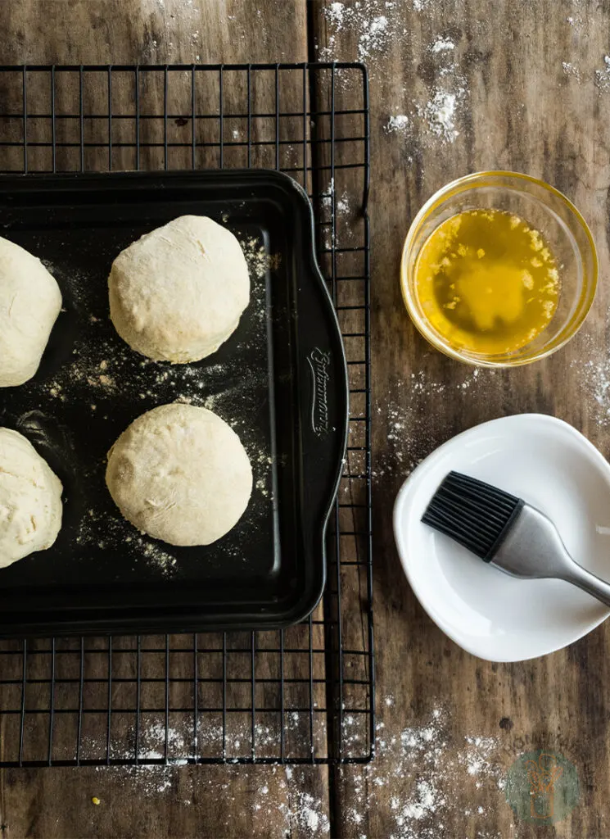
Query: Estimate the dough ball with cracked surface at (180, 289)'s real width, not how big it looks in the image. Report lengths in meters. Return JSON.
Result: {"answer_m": 0.078}
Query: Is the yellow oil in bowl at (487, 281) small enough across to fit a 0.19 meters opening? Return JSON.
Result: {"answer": true}
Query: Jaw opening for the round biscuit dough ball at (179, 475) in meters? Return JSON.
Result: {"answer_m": 0.075}
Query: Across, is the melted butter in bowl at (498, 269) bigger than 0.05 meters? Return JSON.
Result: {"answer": true}
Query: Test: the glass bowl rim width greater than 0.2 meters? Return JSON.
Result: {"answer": false}
